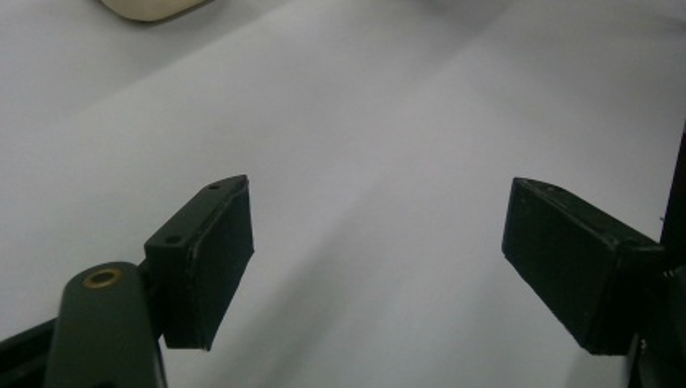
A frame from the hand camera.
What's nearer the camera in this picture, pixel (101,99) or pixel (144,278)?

Pixel (144,278)

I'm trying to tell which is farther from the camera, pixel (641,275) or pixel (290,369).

Pixel (290,369)

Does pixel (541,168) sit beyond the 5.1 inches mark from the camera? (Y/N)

Y

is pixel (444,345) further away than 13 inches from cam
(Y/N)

N

